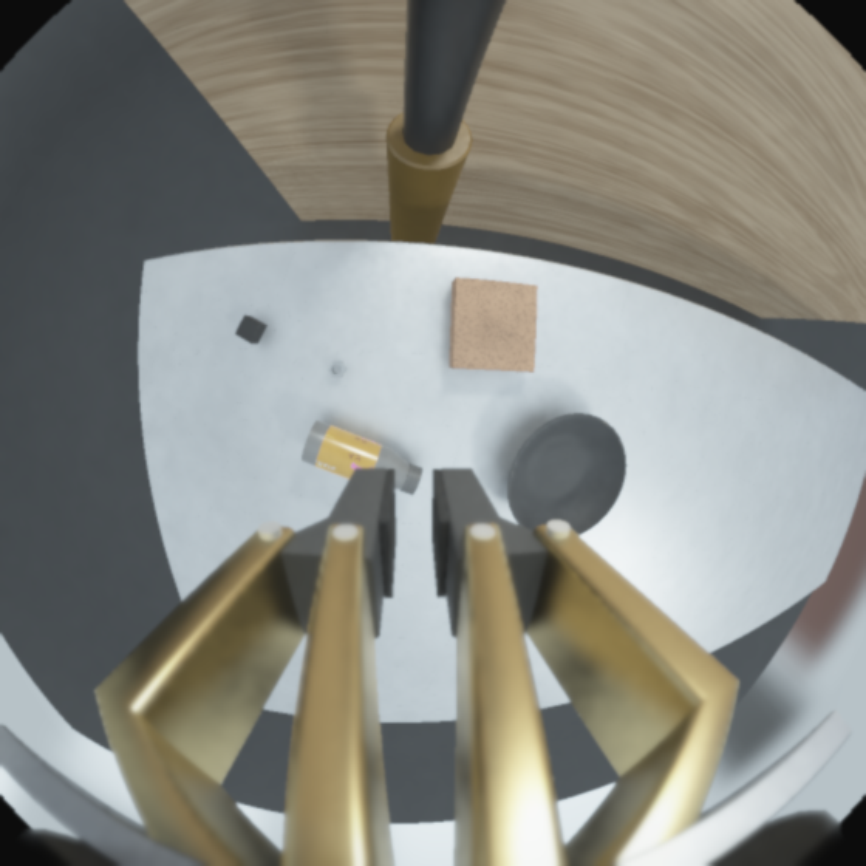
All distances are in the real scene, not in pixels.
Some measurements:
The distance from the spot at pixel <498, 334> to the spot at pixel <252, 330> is 23.8 cm.
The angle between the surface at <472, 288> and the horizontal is 0°.
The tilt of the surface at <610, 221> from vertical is 0°.
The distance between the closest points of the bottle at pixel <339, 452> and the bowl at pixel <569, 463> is 8.6 cm.
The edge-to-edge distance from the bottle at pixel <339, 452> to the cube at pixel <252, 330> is 10.2 cm.
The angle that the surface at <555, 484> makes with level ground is 0°.
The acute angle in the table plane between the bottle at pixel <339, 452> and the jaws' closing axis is 22°.
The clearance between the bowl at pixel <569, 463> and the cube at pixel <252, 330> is 28.1 cm.
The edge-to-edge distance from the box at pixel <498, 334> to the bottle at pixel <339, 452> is 9.7 cm.
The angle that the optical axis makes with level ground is 75°.
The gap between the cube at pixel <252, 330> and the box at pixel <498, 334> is 18.7 cm.
